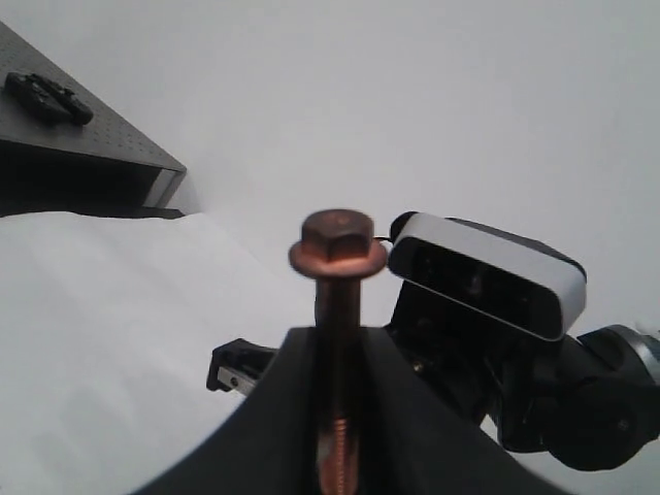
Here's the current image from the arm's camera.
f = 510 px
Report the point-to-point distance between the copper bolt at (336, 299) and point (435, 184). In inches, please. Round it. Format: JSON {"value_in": 26}
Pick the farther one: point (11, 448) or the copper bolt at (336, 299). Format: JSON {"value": "point (11, 448)"}
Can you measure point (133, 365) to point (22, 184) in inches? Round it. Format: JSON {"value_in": 11}
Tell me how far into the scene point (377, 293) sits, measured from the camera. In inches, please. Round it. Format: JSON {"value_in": 30}
